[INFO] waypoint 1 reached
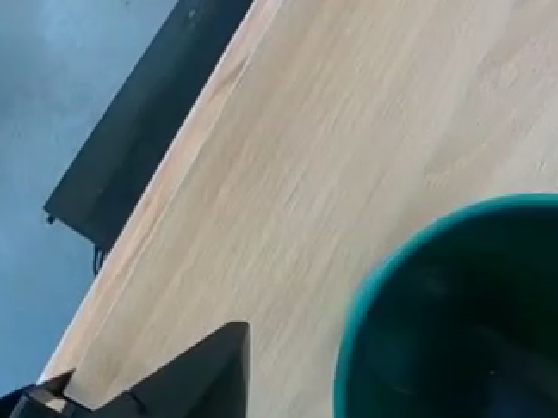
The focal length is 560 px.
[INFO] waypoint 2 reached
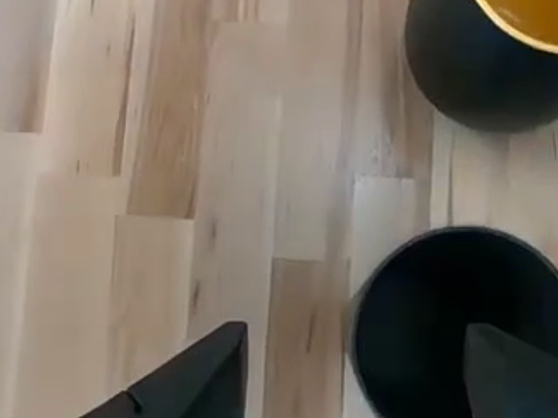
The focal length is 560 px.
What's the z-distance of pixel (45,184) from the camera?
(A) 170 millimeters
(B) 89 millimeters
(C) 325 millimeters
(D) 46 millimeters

(C) 325 millimeters

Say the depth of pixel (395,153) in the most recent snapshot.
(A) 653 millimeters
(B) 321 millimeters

(B) 321 millimeters

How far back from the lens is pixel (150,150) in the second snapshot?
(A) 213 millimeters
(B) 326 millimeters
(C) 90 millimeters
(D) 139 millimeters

(B) 326 millimeters

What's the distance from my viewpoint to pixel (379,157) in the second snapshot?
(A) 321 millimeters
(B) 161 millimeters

(A) 321 millimeters

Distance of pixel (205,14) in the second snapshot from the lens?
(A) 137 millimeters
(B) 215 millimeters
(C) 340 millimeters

(C) 340 millimeters

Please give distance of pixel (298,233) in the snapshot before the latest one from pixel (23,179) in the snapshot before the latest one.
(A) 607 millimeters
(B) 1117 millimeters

(B) 1117 millimeters

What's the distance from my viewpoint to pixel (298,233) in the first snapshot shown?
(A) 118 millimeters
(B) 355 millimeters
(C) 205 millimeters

(C) 205 millimeters

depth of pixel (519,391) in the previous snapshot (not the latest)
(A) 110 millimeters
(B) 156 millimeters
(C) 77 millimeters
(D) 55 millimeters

(C) 77 millimeters

